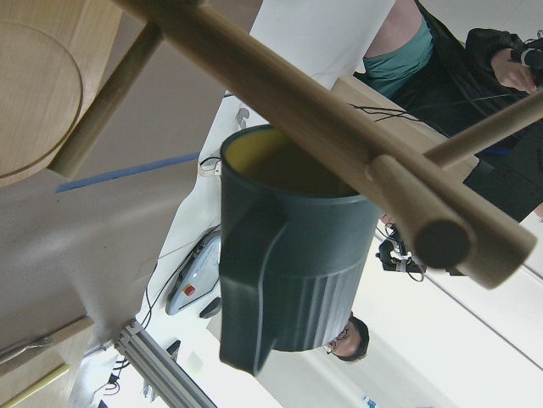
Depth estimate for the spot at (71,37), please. It's roughly 27.0 cm from the lens.
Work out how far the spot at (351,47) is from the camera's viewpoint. The depth is 96.6 cm.
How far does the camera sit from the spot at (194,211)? 87.2 cm, roughly.
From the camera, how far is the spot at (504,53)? About 119.4 cm.
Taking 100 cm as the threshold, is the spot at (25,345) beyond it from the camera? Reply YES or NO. NO.
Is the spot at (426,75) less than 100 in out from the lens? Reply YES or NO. YES.
